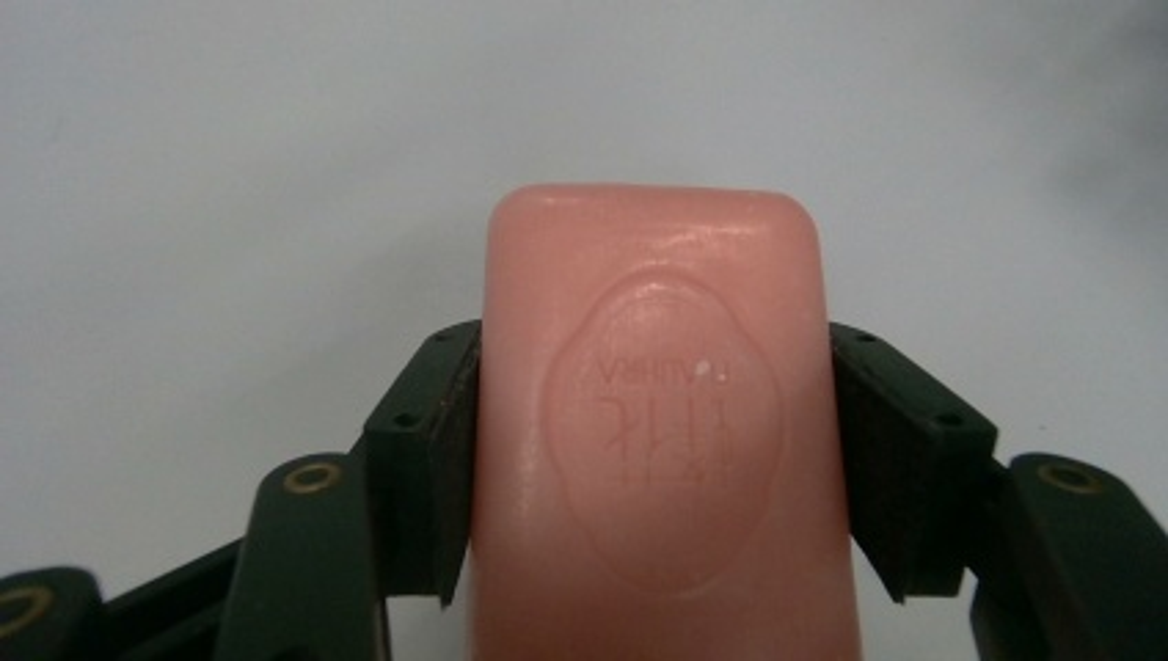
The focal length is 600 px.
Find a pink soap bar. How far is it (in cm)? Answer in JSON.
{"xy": [659, 535], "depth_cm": 7.0}
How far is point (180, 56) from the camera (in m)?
0.162
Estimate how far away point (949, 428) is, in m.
0.065
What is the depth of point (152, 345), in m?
0.134
